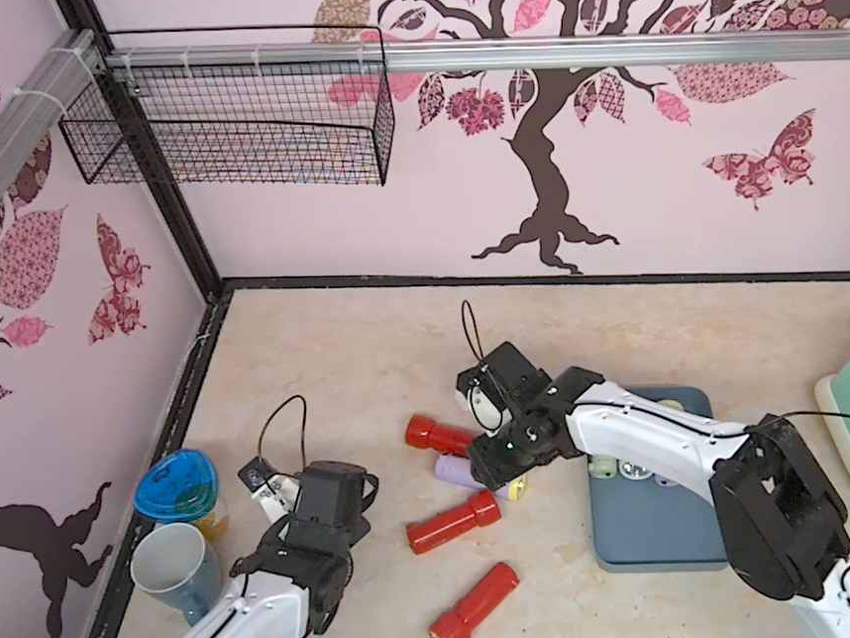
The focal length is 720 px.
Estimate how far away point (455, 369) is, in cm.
112.5
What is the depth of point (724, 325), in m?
1.18
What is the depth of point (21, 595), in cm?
67.1
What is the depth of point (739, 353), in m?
1.15
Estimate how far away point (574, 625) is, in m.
0.87
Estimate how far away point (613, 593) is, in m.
0.89
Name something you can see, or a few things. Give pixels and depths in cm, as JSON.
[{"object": "blue-lid printed cup", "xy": [180, 484], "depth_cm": 87.9}, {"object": "red flashlight", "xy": [449, 636], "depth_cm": 82.2}]
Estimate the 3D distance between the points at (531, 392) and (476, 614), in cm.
27.5
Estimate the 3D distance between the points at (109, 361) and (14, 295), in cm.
20.0
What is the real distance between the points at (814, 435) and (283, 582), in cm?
76.5
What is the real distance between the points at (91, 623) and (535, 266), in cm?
83.0
